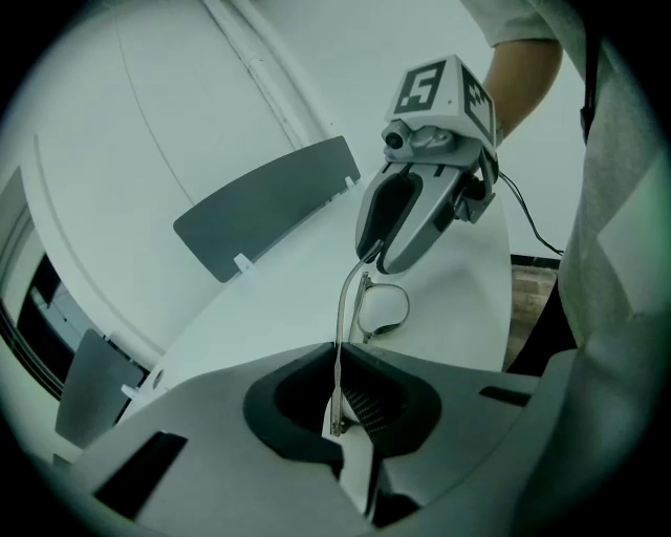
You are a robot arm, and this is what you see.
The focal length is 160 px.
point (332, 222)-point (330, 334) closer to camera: point (330, 334)
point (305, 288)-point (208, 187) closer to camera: point (305, 288)
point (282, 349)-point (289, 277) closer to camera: point (282, 349)
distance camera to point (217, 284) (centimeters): 52.0
